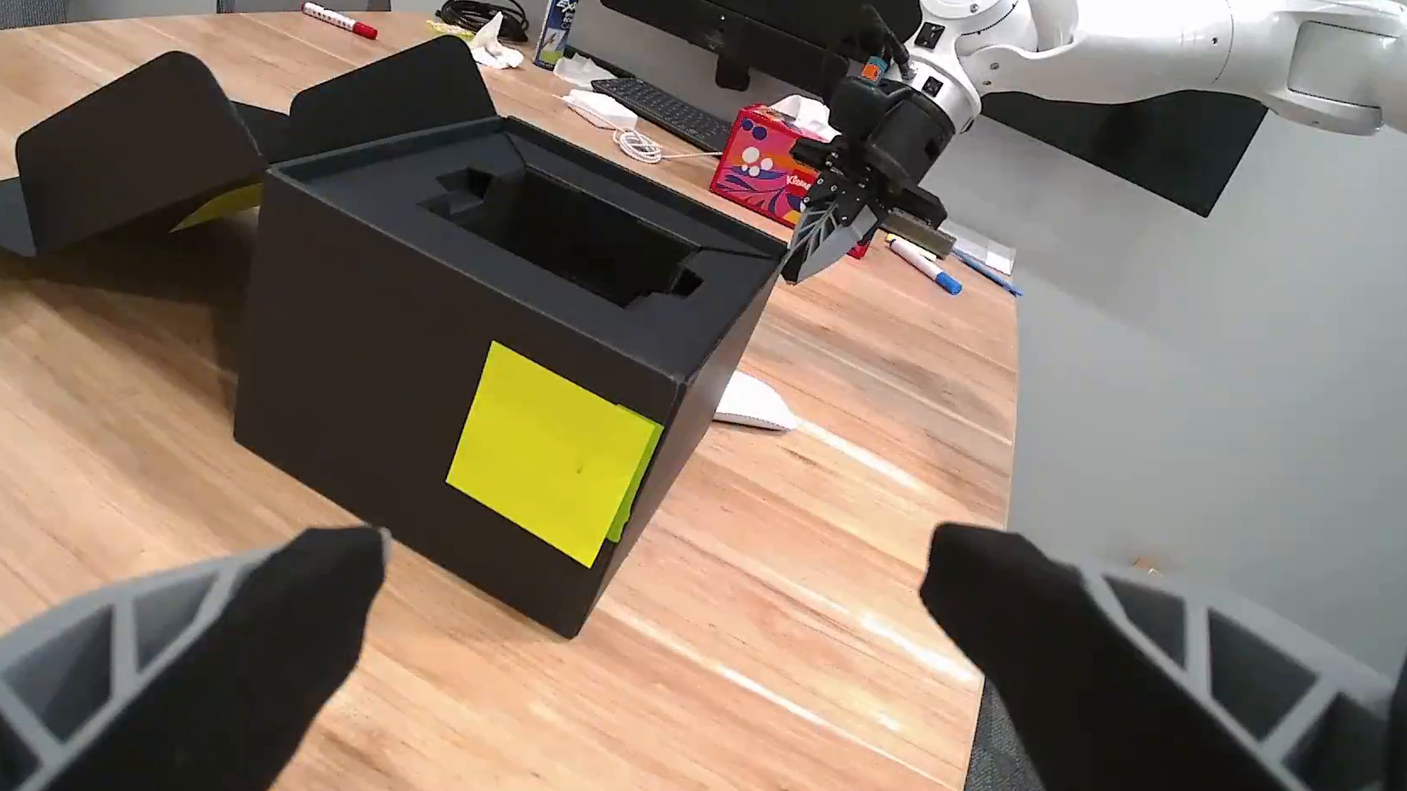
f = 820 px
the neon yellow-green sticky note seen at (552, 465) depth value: 34.9 centimetres
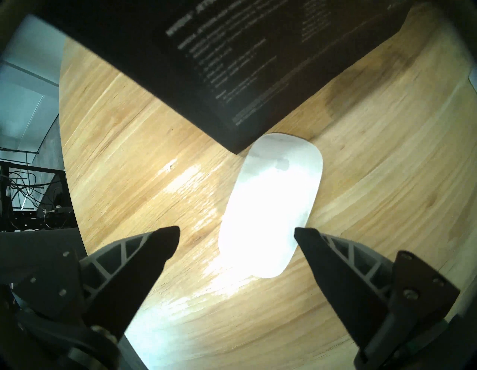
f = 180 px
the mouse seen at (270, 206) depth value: 12.9 centimetres
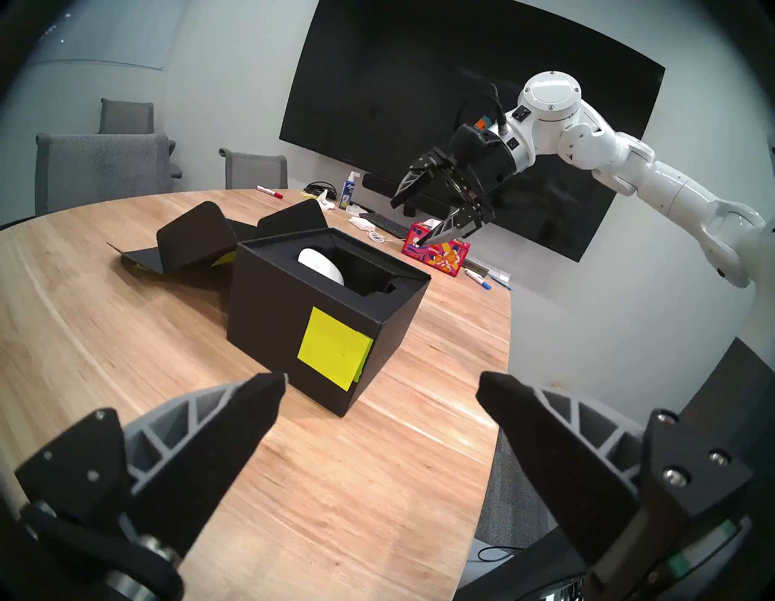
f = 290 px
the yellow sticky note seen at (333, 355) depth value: 35.5 centimetres
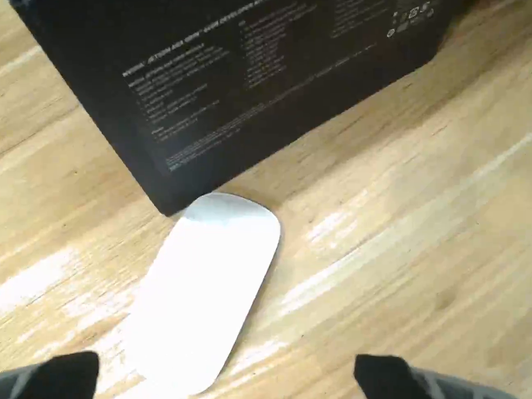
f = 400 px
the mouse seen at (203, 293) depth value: 20.7 centimetres
